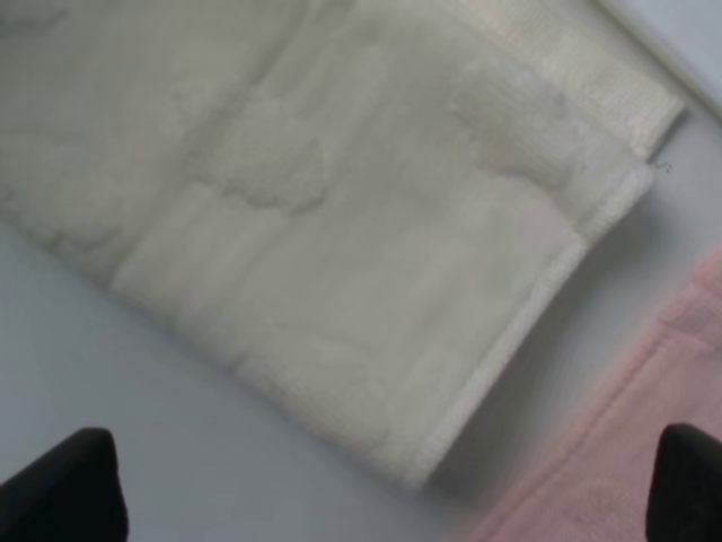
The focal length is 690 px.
(1) So how far away from us is the cream towel at <339, 248> in this picture?
Solution: 18.6 centimeters
(2) So is the pink towel at <633, 464> further from the camera than 48 centimeters, would you say?
Solution: no
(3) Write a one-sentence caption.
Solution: A folded cream cloth lies on a pale surface near a pink cloth, with dark gripper tips at the lower corners.
(4) what depth is the point at <344, 417> at
Solution: 19.1 centimeters
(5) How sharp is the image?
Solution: Soft and somewhat blurry
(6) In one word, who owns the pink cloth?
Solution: Unknown
